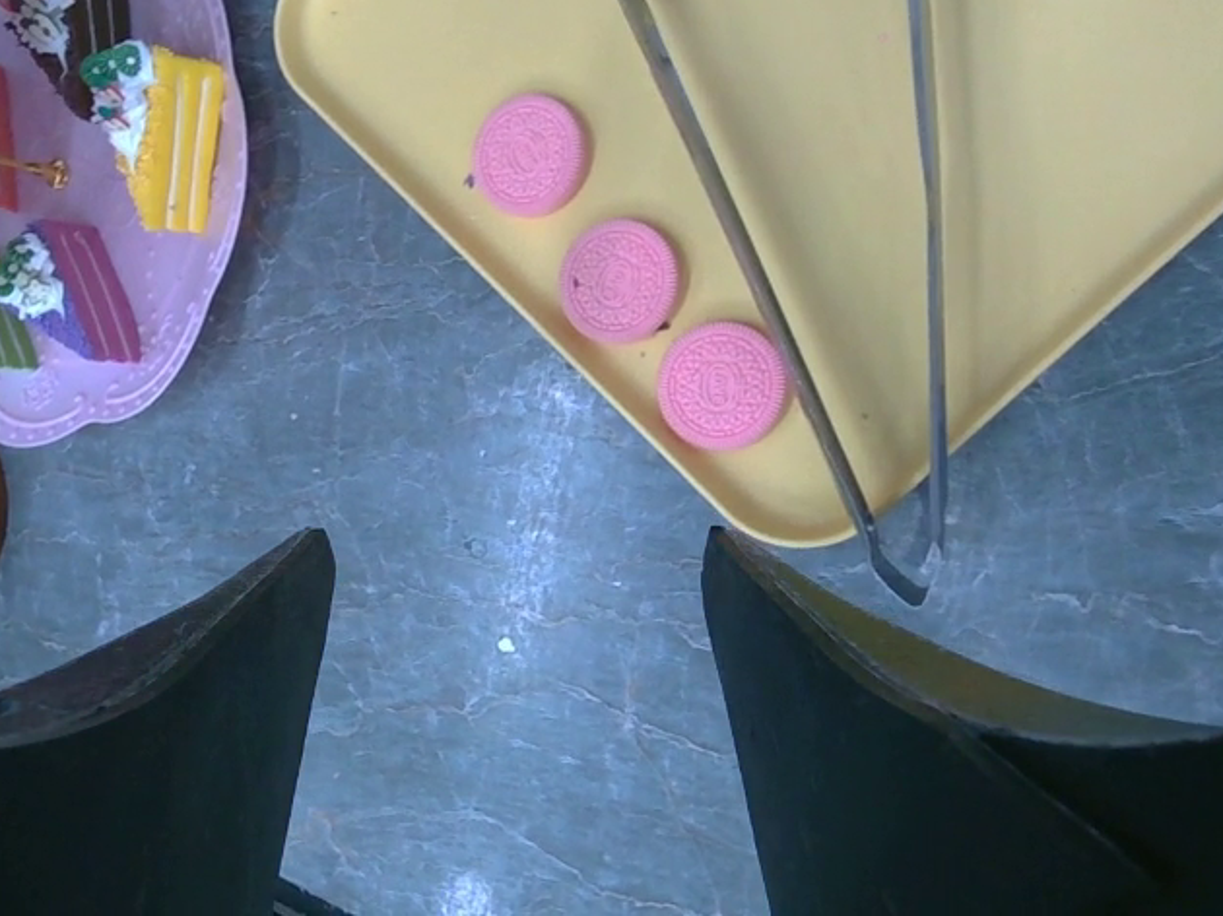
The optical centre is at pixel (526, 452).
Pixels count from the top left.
**What is the 3D position of the pink macaron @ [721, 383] relative to the camera, given as x, y, z in meters with axes x forward, y right, z up?**
(0.288, 0.067, 0.024)

